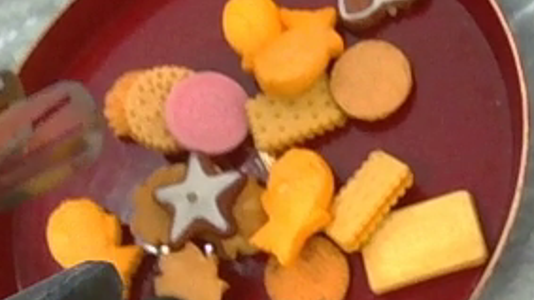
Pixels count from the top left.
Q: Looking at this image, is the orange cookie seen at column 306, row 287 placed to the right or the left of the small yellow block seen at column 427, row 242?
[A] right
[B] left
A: B
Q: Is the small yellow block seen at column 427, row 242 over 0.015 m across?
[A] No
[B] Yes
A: B
